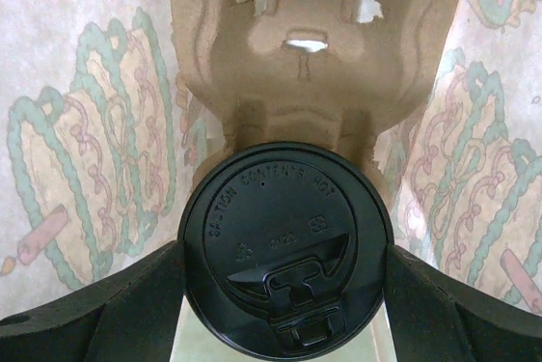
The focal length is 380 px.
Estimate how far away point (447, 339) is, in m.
0.086
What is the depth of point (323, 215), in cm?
13.8
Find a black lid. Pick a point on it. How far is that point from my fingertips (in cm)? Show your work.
Where the fingertips would meet: pixel (283, 251), depth ≈ 14.9 cm
Black lid: pixel (285, 228), depth ≈ 13.7 cm
Ahead = object depth - fingertip depth = 13.7 - 14.9 = -1.2 cm
Right of the fingertips ≈ 0.1 cm
Down from the fingertips ≈ -1.0 cm
Total distance = √(ahead² + right² + down²) = √((-1.2)² + 0.1² + (-1.0)²) = 1.6 cm
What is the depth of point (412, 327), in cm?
11.0
